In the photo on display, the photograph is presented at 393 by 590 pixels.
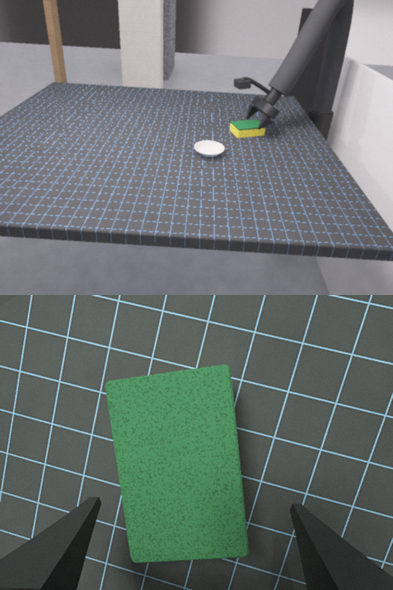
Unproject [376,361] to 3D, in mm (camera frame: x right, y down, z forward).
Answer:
(102, -46, 132)

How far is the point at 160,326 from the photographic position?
5.56 inches

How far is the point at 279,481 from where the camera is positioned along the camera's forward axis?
144 mm

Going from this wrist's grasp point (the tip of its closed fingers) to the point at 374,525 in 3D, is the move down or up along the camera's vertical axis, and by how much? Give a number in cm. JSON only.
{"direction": "down", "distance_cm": 1.9}

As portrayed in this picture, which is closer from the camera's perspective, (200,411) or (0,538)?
(200,411)

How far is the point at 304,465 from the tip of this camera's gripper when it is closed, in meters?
0.071

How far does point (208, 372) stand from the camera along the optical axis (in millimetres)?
110

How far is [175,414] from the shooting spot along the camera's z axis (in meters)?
0.113

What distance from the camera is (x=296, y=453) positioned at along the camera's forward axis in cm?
14.1

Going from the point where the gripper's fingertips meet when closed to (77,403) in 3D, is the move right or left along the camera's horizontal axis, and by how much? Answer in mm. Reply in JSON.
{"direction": "left", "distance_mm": 77}

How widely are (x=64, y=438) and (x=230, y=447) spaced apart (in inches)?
4.43

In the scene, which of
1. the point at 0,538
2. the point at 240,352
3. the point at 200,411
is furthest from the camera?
the point at 0,538

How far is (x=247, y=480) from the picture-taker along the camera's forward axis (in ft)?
0.478

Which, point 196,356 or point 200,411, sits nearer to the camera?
point 200,411

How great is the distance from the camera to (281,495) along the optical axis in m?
0.145

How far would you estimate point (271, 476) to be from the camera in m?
0.144

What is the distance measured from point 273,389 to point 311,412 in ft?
0.087

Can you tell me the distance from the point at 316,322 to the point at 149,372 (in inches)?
4.02

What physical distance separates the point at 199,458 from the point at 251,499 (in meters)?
0.055

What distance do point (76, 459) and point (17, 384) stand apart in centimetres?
6.3

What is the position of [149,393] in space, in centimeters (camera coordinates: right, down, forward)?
(-2.3, -2.4, 11.3)

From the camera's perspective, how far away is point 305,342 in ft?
0.440

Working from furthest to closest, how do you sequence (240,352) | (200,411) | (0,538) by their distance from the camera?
(0,538), (240,352), (200,411)

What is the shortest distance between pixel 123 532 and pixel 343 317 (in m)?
0.189

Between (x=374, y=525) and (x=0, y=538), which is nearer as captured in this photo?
(x=374, y=525)

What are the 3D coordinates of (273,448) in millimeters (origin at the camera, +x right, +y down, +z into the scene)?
(47, 4, 142)

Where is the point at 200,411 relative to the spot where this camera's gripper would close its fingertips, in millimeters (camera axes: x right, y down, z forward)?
(2, -47, -10)
